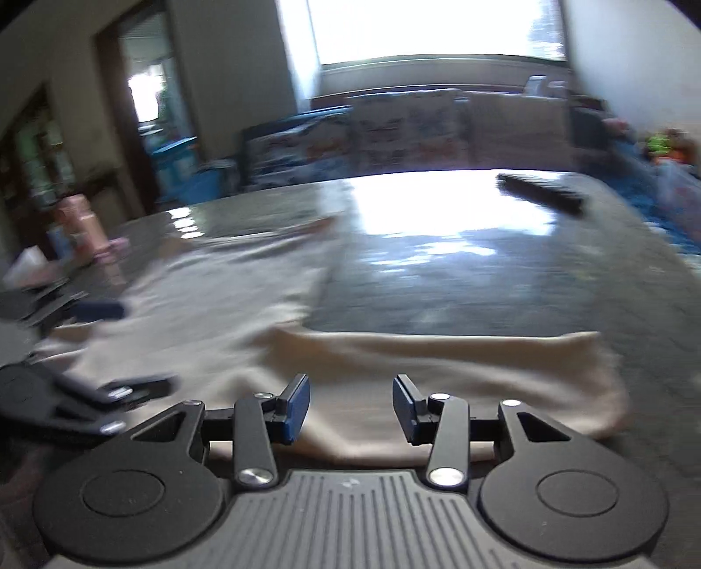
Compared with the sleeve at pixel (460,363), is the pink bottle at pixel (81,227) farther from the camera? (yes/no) Yes
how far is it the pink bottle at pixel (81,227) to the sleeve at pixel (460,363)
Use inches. Around 27.7 inches, point to point.
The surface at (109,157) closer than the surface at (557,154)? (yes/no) No
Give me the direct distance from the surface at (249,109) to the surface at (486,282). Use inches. Close to 81.1 inches.
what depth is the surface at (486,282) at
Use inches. Roughly 10.7 inches from the viewpoint.
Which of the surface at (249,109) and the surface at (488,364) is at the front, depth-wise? The closer one is the surface at (488,364).
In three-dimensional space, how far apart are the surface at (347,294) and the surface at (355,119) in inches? About 62.5 inches.
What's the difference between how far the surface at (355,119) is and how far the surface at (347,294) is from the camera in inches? 49.2 inches.
